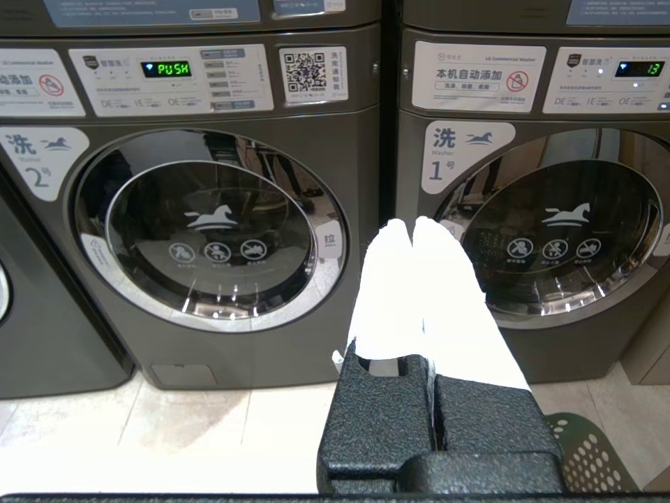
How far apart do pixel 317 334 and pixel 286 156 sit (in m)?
0.528

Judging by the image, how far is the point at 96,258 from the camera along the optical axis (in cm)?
98.9

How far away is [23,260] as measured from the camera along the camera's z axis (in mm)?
1026

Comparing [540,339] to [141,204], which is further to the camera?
[540,339]

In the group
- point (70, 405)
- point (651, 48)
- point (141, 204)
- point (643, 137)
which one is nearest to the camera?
point (651, 48)

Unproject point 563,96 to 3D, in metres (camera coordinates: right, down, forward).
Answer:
(0.359, -0.244, 0.689)

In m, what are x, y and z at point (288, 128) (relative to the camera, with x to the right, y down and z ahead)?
(-0.076, -0.206, 0.780)

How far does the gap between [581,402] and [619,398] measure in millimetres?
118

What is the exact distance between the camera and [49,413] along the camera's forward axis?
4.472 feet

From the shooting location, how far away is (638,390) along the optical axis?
1.277 m

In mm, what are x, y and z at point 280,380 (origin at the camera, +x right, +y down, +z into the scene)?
(-153, 370, 1333)

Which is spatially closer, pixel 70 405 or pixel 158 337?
pixel 158 337

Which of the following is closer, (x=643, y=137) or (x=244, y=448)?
(x=643, y=137)

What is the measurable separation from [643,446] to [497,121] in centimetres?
103.4

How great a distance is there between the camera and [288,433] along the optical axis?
127.0 centimetres

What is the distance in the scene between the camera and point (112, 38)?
0.671m

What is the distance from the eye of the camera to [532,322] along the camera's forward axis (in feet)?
3.551

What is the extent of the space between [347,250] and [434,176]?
0.265m

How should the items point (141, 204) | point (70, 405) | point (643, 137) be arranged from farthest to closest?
point (70, 405) → point (141, 204) → point (643, 137)

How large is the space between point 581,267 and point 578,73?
474mm

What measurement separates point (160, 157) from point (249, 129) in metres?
0.170

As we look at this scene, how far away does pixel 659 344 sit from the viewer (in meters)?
1.161

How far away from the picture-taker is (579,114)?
0.708m
